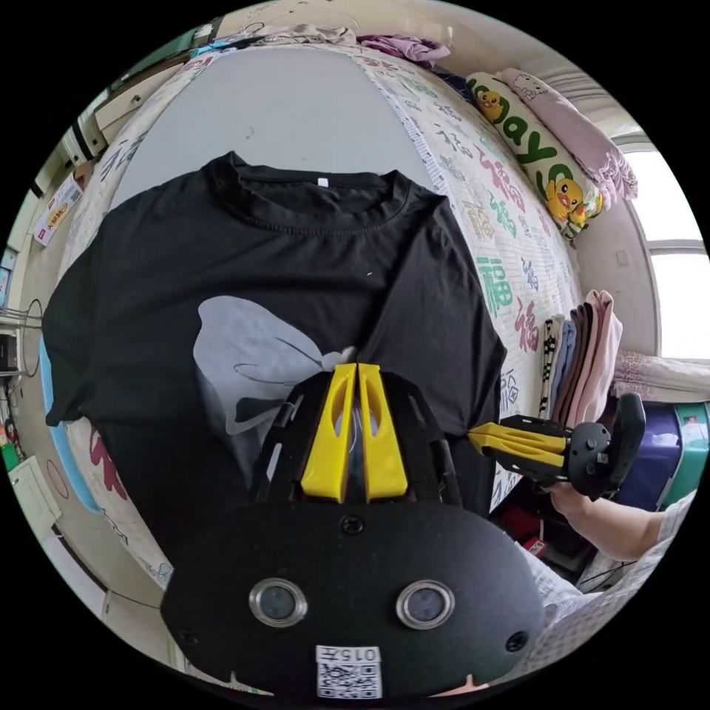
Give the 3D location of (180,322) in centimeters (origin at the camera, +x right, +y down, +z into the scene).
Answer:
(-15.0, -3.3, 13.5)

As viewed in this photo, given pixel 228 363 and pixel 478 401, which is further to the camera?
pixel 478 401

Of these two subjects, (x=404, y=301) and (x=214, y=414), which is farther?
(x=404, y=301)

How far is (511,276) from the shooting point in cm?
32.3

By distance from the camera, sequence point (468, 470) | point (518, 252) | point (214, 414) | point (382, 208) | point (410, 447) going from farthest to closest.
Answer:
point (518, 252), point (468, 470), point (382, 208), point (214, 414), point (410, 447)

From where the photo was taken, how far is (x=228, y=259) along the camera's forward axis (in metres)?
0.147

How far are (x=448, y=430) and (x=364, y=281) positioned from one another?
19.4 cm

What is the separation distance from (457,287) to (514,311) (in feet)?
0.636

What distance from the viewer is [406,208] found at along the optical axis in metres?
0.208

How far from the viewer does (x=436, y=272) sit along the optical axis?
0.226m

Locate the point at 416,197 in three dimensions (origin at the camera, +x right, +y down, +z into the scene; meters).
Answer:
(0.076, -0.212, 0.213)

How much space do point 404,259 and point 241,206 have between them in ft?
0.572

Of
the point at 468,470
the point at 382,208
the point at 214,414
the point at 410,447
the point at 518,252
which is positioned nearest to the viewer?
the point at 410,447

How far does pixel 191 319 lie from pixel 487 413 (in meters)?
0.374

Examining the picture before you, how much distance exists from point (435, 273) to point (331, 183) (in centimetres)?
15.8

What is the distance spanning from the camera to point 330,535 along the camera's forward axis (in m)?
0.042

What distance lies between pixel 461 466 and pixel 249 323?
1.015ft

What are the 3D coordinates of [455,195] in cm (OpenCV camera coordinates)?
(16.9, -28.8, 26.9)

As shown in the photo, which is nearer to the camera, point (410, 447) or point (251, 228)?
point (410, 447)

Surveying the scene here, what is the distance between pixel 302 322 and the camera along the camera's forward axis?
0.174m

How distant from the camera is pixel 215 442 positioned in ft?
0.479

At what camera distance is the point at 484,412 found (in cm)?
25.9

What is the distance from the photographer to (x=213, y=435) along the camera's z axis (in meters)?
0.146
